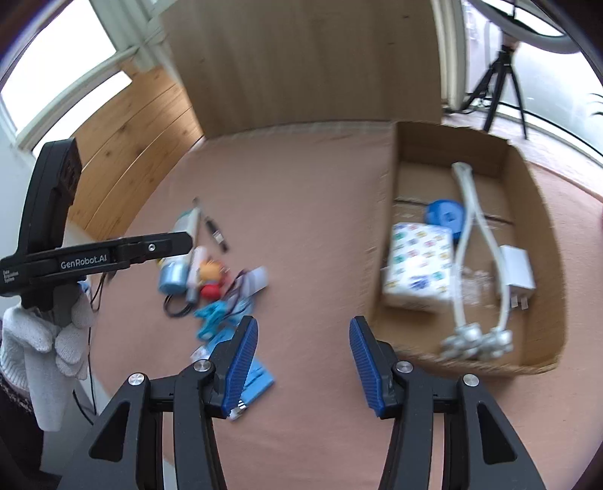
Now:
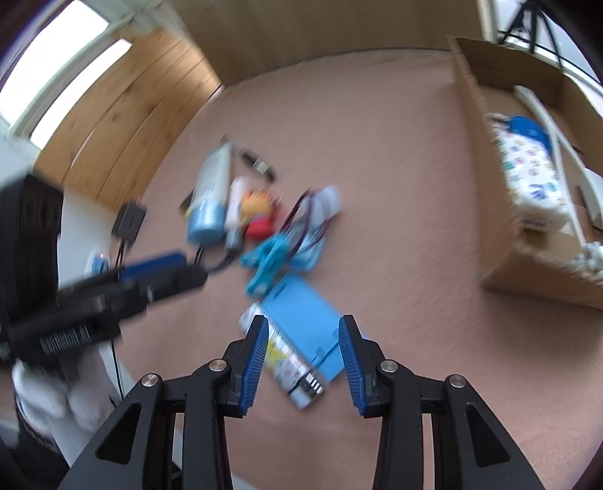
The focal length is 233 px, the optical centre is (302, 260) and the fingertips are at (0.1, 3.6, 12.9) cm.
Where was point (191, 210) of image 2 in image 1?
[163, 266]
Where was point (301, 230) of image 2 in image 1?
[235, 298]
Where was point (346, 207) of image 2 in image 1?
[271, 283]
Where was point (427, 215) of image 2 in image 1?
[329, 295]
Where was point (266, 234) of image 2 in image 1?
[215, 295]
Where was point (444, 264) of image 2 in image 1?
[335, 333]
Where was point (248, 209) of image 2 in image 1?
[204, 274]
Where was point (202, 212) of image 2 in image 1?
[171, 269]
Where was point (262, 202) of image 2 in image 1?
[215, 269]
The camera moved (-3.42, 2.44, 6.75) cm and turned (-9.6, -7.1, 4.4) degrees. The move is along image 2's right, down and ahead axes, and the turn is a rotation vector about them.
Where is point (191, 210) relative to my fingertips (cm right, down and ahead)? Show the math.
In image 1: (163, 266)
Lens distortion: too large to triangulate
Depth by eye ≈ 20.7 cm
Right of the camera ≈ -10.9 cm
Down from the camera ≈ -4.9 cm
Offset = (right, down, depth) - fingertips = (-10.9, -4.9, 20.7) - (0.1, 3.6, 12.9) = (-11.0, -8.5, 7.8) cm
Between the fingers? no
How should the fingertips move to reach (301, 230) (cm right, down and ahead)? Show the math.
In image 1: (235, 298)
Lens distortion: too large to triangulate
Depth by eye ≈ 15.9 cm
Right of the camera = (x - centre x) · depth / focal length = (301 - 302) · 15.9 / 233 = -0.1 cm
Down from the camera = (y - centre y) · depth / focal length = (230 - 260) · 15.9 / 233 = -2.0 cm
Offset = (right, down, depth) - fingertips = (-0.1, -2.0, 15.9) - (0.1, 3.6, 12.9) = (-0.2, -5.6, 3.0) cm
Between the fingers? no
